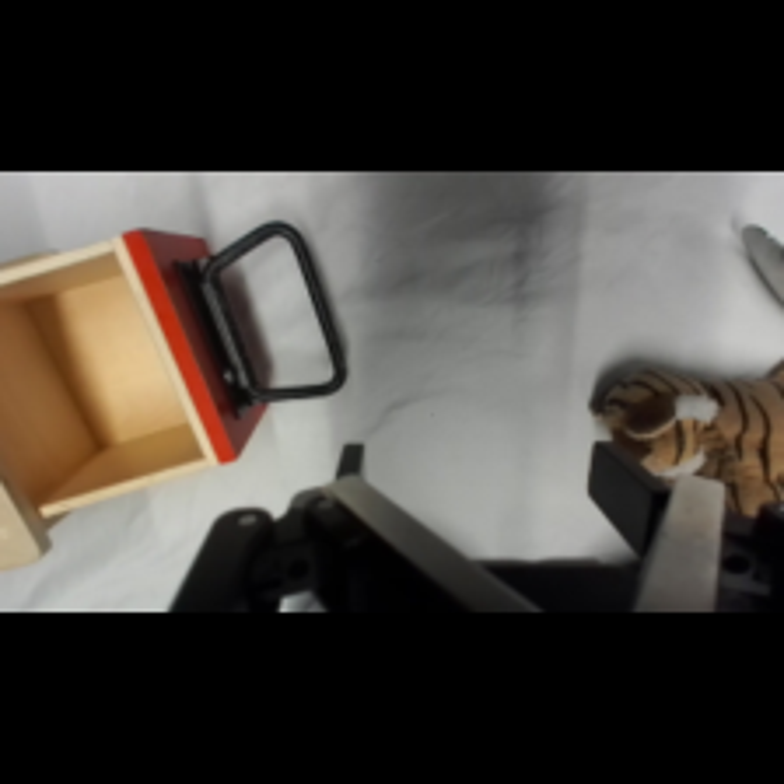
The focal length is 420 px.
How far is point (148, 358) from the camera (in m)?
0.28
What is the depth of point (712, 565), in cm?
7.9
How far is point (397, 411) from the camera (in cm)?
29.6
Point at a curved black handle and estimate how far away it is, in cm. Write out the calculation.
Pixel: (239, 372)
Edges: (219, 331), (327, 301)
Size in pixels = √((327 - 219)² + (331 - 301)²) = 112 px
Physical size ≈ 6.7 cm
Depth = focal length · physical size / size in pixels = 420 · 6.7 / 112 = 25.1 cm
